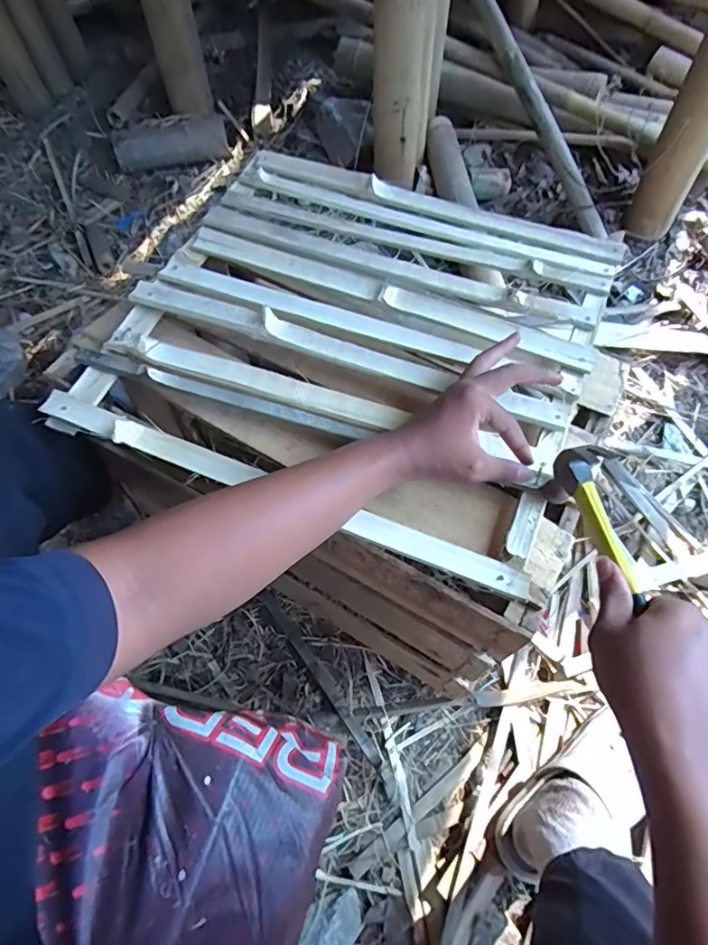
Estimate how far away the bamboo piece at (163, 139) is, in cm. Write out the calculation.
Edge pixels: (113, 150), (225, 133)
Actual size: about 27.9 cm
Size in the image = sqrt((225 - 113)^2 + (150 - 133)^2) = 113 px
Focal length: about 520 px
Depth = focal length * actual size / size in the image = 520 * 27.9 / 113 = 128.4 cm
